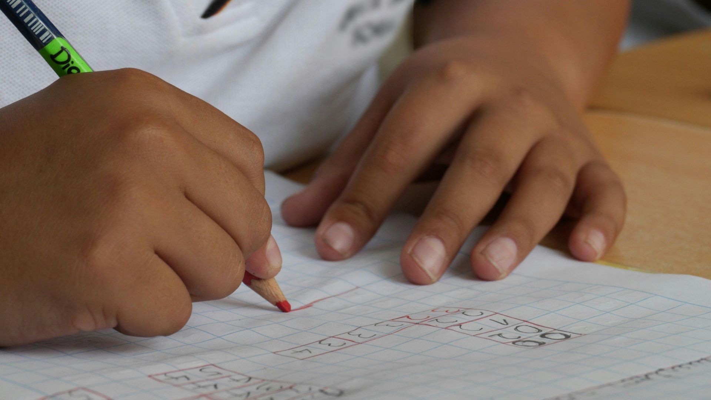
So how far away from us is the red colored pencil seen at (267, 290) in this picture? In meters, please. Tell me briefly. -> That's 0.26 m.
